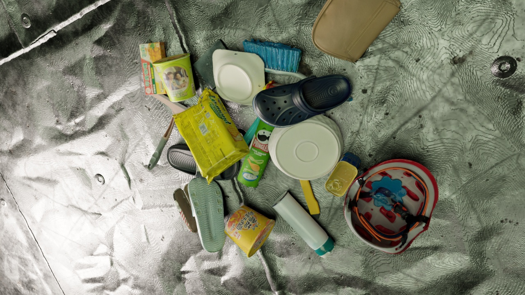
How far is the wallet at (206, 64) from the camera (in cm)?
109.4
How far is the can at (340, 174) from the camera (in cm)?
101.8
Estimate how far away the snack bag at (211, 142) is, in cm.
109.4
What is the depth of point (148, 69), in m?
1.148
